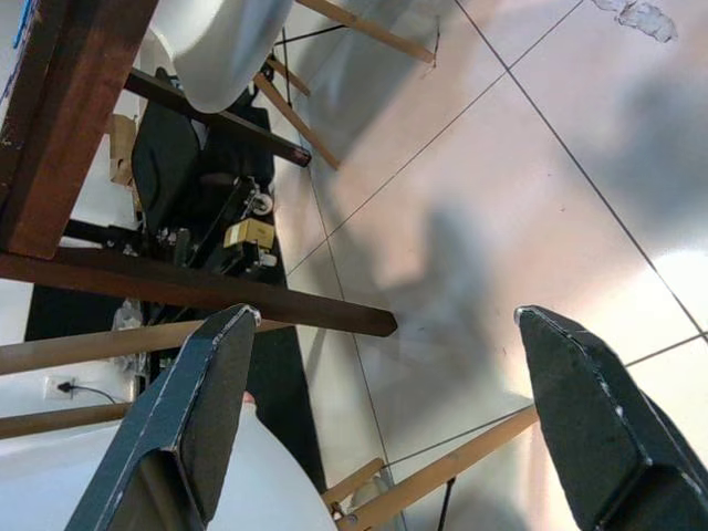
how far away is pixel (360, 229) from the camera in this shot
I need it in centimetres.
112.4 cm
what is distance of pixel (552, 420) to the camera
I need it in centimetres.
9.5 cm
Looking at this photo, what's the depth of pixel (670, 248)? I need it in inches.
24.6 in
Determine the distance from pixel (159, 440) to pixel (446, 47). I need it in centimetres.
110.9 cm
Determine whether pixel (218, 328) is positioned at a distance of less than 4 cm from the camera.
no
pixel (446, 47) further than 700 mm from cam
yes
